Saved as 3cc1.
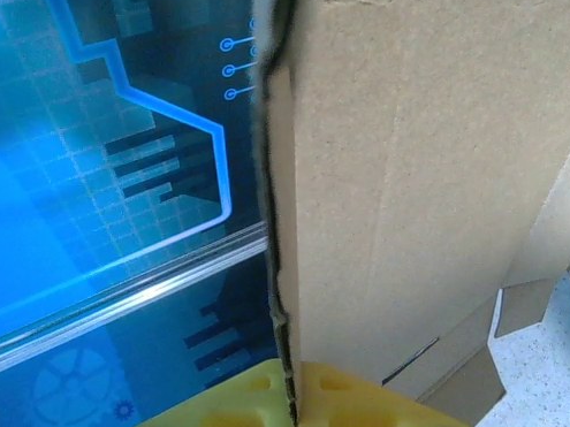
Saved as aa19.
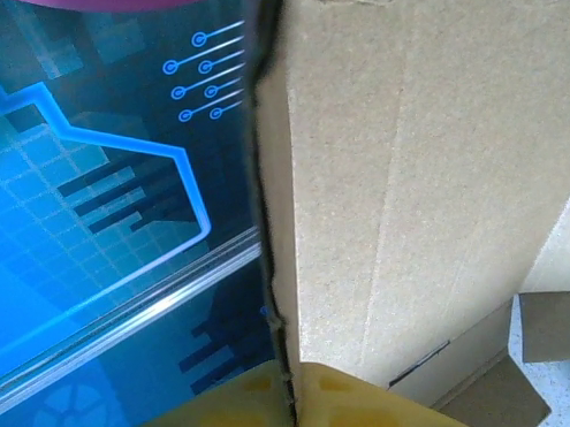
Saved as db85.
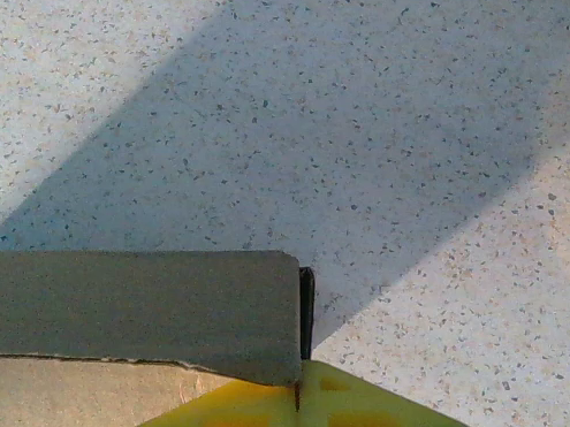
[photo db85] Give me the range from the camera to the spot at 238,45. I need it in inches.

About 10.8 inches.

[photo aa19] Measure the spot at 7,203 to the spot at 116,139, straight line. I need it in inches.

About 5.4 inches.

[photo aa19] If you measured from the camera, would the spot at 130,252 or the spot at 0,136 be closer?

The spot at 0,136.

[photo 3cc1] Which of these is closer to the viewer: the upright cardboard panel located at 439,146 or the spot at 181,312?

The upright cardboard panel located at 439,146.

